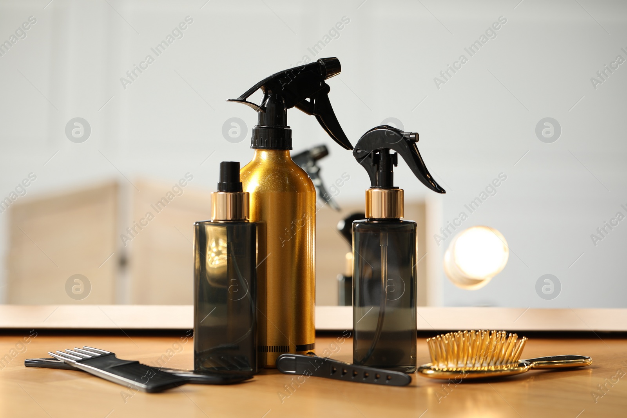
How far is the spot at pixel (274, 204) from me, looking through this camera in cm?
66.5
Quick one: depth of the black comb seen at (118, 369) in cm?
62.5
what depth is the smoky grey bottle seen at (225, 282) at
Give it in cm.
63.0
